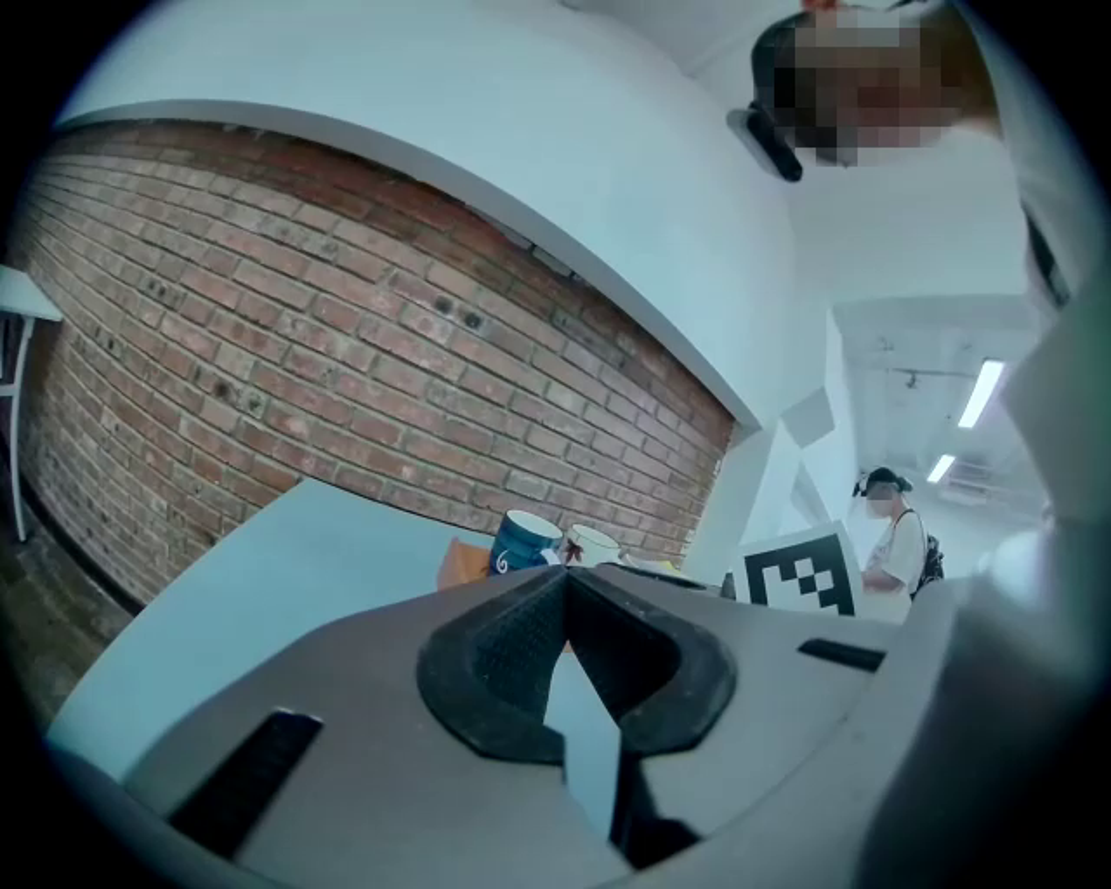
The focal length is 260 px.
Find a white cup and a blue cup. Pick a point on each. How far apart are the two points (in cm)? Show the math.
White cup: pixel (592, 551), depth ≈ 31.4 cm
Blue cup: pixel (523, 539), depth ≈ 26.8 cm
Gap across the image ≈ 8.7 cm
Depth gap = 31.4 - 26.8 = 4.6 cm
Straight-line distance = √(gap across the image² + depth gap²) = √(8.7² + 4.6²) = 9.8 cm
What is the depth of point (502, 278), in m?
0.534
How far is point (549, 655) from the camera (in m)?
0.089
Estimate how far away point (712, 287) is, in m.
0.651
